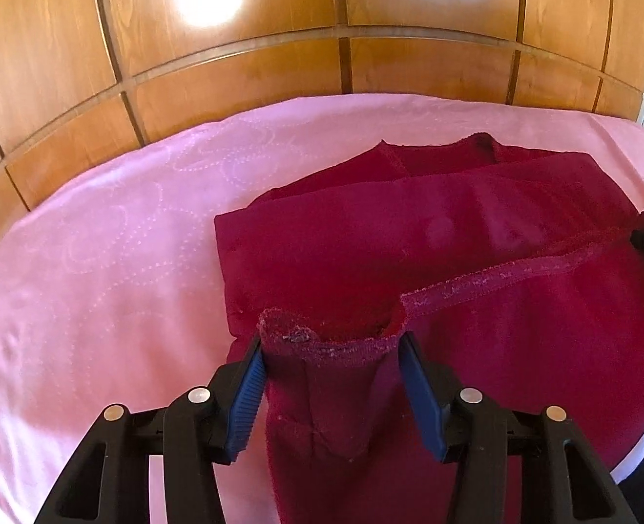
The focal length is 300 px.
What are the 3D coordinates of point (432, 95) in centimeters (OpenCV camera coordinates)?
(21.7, -33.3, 50.2)

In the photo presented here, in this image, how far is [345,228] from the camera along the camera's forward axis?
0.220m

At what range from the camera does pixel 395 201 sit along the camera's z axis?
0.230 meters

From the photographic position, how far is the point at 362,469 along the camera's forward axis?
12.2 cm

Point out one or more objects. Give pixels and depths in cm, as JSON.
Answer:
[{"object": "pink bed cover", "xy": [92, 255], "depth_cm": 27.8}, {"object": "dark red garment", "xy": [385, 241], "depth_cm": 21.2}]

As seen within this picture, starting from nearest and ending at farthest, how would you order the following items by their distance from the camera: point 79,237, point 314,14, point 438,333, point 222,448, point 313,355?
point 222,448, point 313,355, point 438,333, point 79,237, point 314,14

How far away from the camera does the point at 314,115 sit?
43.2 cm

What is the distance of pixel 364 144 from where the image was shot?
0.365 m

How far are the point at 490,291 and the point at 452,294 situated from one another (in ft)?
0.084

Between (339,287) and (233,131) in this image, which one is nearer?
(339,287)

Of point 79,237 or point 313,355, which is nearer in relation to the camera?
point 313,355

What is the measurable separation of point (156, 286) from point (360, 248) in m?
0.182

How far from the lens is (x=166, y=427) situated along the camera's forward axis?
6.2cm

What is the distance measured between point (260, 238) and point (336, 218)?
0.061 metres

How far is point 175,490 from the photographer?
4.3cm

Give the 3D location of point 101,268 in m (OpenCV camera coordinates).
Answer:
(-0.242, 0.007, 0.263)

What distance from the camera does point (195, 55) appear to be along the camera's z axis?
38.7 cm

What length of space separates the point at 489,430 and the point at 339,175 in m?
0.261
